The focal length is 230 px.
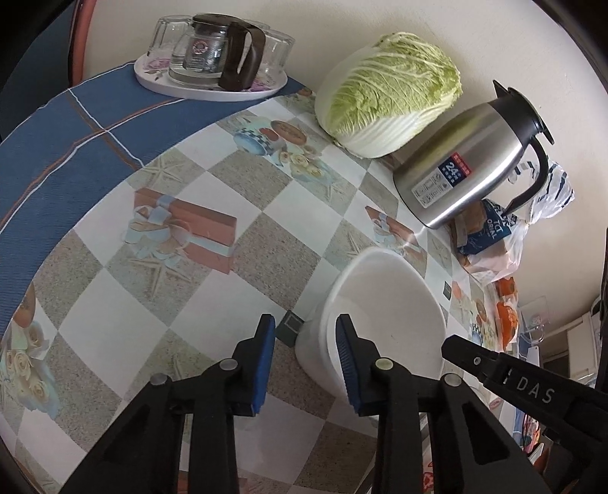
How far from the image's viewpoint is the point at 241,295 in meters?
0.162

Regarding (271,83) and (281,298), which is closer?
(281,298)

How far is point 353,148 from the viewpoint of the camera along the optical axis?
11.44 inches

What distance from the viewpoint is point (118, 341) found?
108 millimetres

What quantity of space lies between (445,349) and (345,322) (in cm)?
9.2

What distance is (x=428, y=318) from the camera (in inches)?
6.42

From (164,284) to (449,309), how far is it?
0.334 m

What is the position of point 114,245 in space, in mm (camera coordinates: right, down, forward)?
(-137, -11, 128)

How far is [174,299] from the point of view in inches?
5.45

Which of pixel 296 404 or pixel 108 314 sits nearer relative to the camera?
pixel 108 314

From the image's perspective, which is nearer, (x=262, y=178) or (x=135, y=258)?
(x=135, y=258)

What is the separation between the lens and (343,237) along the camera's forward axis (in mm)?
232

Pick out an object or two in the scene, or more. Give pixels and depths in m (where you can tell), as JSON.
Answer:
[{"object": "square white bowl", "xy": [384, 319], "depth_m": 0.194}, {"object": "glass teapot", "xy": [213, 49]}, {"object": "steel thermos jug", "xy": [467, 160], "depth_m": 0.235}, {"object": "patterned tablecloth", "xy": [114, 327], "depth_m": 0.110}, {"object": "napa cabbage", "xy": [388, 103], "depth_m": 0.211}, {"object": "white tray", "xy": [218, 95], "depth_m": 0.231}]

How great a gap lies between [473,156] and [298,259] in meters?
0.275

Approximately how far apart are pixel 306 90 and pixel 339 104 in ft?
0.619

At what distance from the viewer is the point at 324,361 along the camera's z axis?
103 millimetres

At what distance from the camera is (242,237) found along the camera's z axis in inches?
7.12

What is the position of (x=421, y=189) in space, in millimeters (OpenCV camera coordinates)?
(175, -106, 302)
